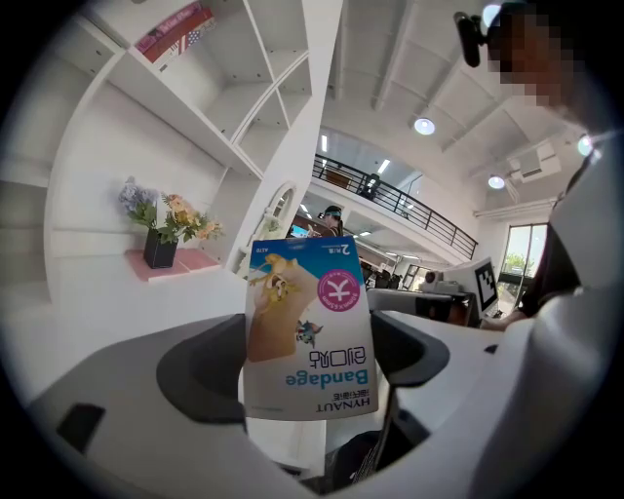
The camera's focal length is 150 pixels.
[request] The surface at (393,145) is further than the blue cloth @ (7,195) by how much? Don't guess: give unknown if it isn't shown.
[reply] unknown
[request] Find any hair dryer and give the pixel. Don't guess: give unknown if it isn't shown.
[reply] unknown
